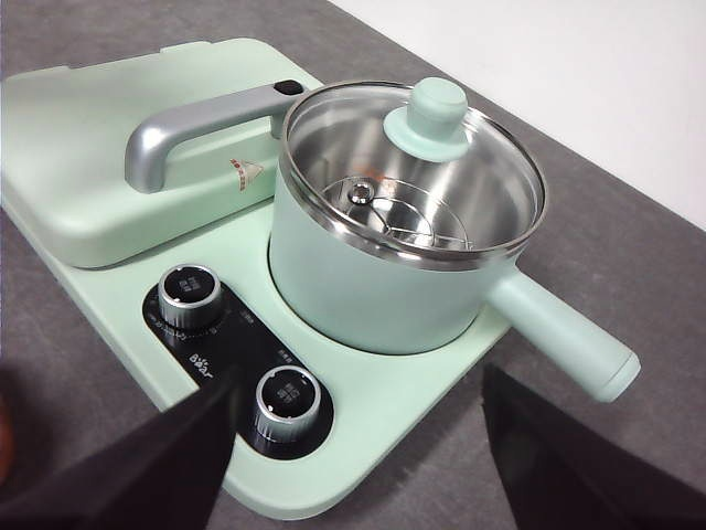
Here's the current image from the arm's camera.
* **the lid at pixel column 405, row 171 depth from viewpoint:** 12.3 inches
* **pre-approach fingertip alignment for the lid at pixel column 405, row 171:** right 1.1 inches / up 0.5 inches
